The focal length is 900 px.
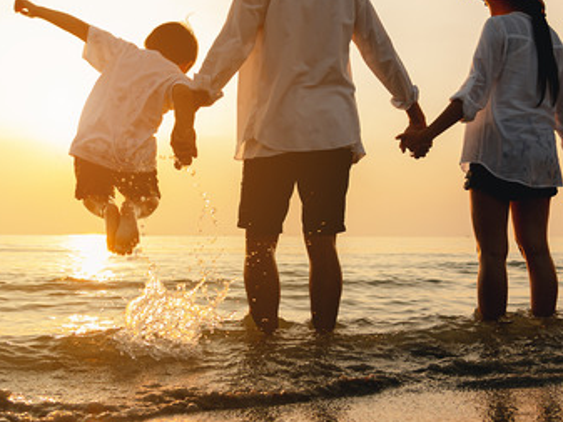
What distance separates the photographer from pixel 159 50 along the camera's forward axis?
601 centimetres

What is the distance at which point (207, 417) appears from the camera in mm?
3325

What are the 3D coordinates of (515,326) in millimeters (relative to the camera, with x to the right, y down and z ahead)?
(1500, 737, 5834)

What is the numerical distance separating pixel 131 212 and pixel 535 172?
260 centimetres

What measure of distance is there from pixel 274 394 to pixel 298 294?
20.5ft

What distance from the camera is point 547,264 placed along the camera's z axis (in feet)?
19.5

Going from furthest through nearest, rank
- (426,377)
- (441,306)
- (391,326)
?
(441,306), (391,326), (426,377)

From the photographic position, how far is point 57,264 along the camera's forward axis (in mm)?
17201

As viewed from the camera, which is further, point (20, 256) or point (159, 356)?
point (20, 256)

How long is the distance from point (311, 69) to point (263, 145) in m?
0.52

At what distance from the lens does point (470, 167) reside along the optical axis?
5.71 meters

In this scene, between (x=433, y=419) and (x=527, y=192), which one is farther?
(x=527, y=192)

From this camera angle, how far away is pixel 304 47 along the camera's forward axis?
201 inches

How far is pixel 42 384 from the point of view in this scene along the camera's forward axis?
13.9ft

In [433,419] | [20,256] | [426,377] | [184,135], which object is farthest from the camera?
[20,256]

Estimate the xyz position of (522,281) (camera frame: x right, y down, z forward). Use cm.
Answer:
(340, 99, 1284)

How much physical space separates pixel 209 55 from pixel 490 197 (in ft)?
6.48

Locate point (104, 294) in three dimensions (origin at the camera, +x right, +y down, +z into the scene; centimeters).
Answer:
(-191, 90, 971)

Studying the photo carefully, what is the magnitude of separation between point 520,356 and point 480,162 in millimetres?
1384

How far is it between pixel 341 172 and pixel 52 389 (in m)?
2.04

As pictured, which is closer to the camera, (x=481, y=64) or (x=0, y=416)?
(x=0, y=416)

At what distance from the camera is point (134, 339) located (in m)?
5.21

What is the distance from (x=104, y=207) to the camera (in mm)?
5869
